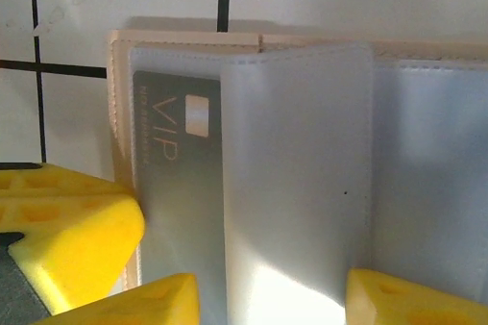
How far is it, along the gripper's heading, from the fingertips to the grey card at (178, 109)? 3.4 cm
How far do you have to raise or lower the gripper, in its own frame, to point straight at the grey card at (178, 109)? 3.5 cm up
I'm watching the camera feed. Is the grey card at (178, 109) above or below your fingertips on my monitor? above
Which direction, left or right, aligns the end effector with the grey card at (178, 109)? left
